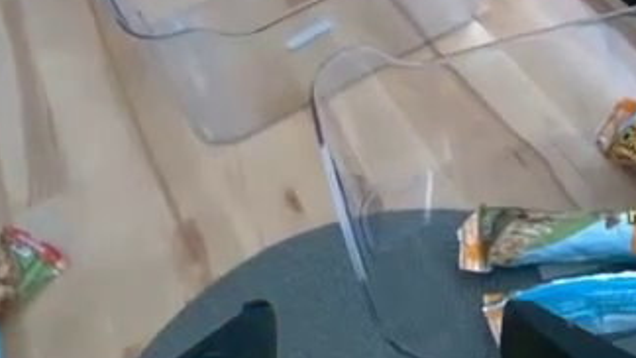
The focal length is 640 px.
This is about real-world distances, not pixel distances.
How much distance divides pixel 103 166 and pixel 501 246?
0.271 metres

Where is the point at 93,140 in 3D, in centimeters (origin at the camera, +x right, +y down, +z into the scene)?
(-15.8, -2.6, 46.3)

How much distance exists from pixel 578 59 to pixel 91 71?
357 mm

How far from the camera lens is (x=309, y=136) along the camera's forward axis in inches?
17.04

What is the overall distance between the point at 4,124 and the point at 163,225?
169mm

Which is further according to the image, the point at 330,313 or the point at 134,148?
the point at 134,148

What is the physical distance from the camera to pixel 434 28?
0.458m

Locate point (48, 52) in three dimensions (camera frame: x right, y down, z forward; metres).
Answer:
(-0.215, -0.100, 0.527)

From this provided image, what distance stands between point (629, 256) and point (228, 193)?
0.238 meters

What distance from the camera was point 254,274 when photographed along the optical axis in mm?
377

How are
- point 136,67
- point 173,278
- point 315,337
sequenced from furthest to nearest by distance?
point 136,67, point 173,278, point 315,337

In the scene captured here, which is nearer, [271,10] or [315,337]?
[315,337]

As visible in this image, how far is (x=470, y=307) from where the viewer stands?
1.121 ft

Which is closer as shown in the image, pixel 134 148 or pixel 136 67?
pixel 134 148

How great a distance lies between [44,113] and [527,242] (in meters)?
0.358

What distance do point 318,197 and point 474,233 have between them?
10.3 centimetres

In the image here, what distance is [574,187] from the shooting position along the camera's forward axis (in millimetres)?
376

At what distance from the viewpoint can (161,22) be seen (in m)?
0.524

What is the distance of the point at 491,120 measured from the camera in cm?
41.6

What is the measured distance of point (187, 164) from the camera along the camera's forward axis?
435 millimetres

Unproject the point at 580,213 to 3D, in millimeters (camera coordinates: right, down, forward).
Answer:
(139, 18, 333)

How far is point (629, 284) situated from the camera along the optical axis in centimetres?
30.4

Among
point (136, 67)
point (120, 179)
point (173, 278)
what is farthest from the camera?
point (136, 67)
